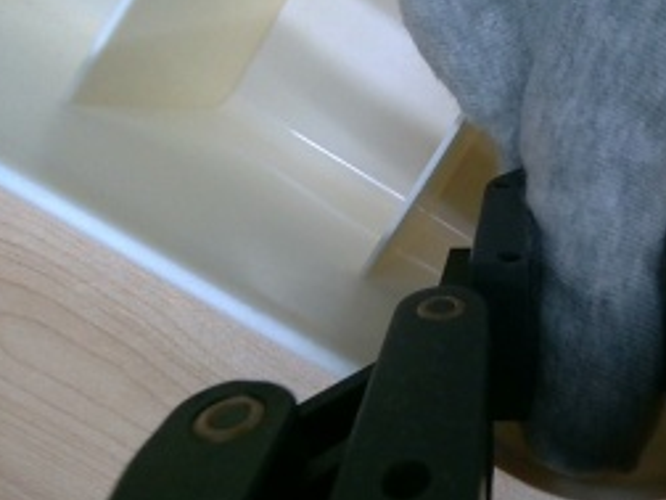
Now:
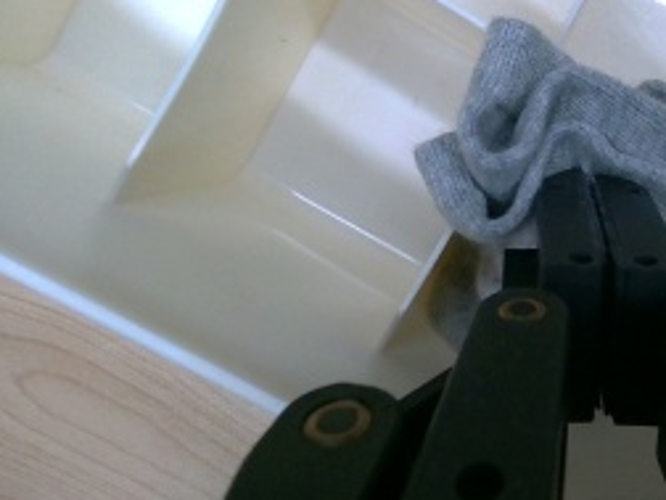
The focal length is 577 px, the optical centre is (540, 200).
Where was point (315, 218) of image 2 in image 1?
[304, 153]
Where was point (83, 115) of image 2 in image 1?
[55, 28]
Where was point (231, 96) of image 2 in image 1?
[213, 5]
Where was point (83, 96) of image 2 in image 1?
[58, 14]
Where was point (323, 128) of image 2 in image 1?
[316, 57]
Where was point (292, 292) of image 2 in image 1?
[270, 212]
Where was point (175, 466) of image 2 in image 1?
[148, 420]
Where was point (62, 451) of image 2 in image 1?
[27, 399]
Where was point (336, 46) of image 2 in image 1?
out of view
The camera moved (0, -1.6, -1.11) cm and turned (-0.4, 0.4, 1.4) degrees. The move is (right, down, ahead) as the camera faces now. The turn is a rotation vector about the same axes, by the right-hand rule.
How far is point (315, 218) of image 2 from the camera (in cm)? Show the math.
Same point in image 1: (304, 153)
Lens distortion: small
With the camera's turn undone = (304, 153) rotated by (0.4, -0.4, -1.4) degrees = (298, 155)
Disparity in y = 155 - 218 = -63 px
Pixels from centre = 155 - 200 = -45 px
Depth = (focal length * move down - pixels from centre * move ahead) / disparity = (577 * (-1.6) - (-45) * (-1.11)) / (-63) = (-923.2 - 49.95) / (-63) = -973.15 / (-63) = 15.4 cm
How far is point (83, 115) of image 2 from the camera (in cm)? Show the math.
Same point in image 1: (55, 28)
Lens distortion: small
With the camera's turn undone = (55, 28) rotated by (0.4, -0.4, -1.4) degrees = (43, 35)
Disparity in y = 35 - 115 = -80 px
Pixels from centre = 35 - 200 = -165 px
Depth = (focal length * move down - pixels from centre * move ahead) / disparity = (577 * (-1.6) - (-165) * (-1.11)) / (-80) = (-923.2 - 183.15) / (-80) = -1106.35 / (-80) = 13.8 cm
